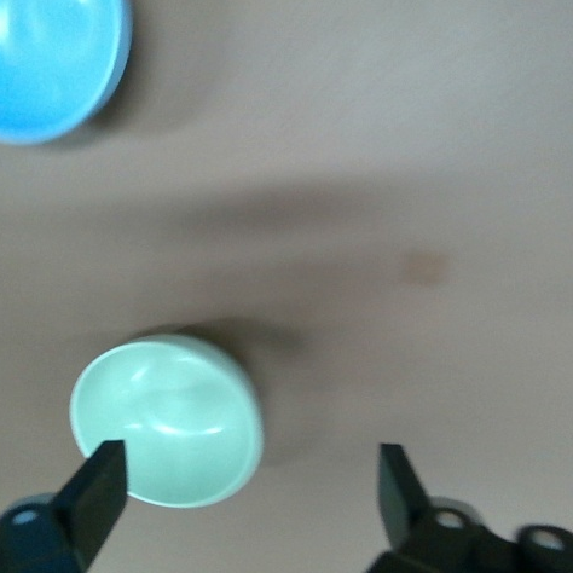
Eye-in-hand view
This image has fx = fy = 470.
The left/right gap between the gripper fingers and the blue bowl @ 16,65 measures 16.3 centimetres to the left.
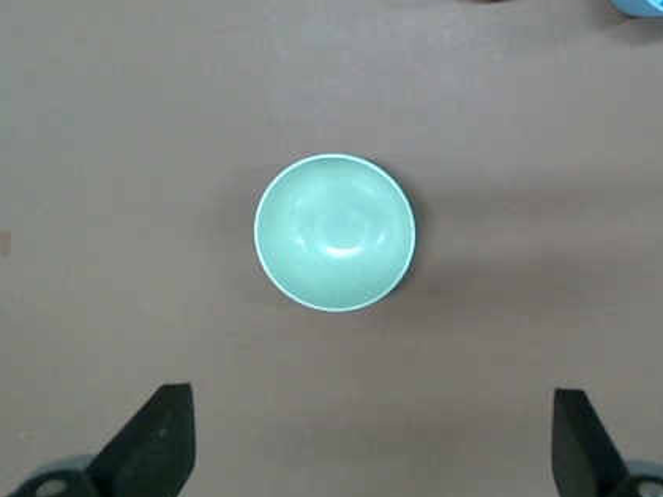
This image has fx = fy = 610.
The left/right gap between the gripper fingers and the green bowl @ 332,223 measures 6.6 centimetres to the left.
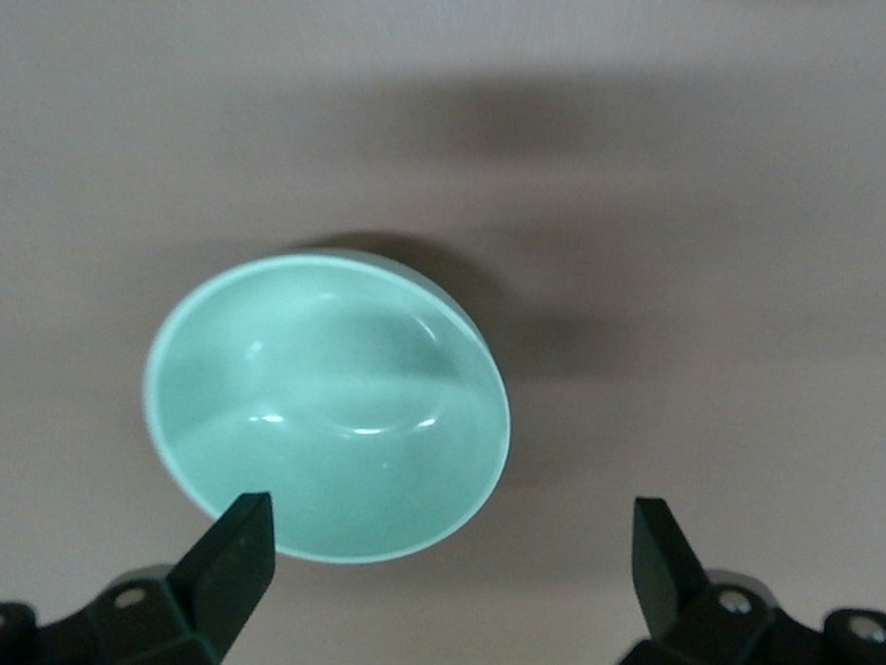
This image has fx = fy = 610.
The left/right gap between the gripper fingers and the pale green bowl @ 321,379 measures 6.7 centimetres to the left.
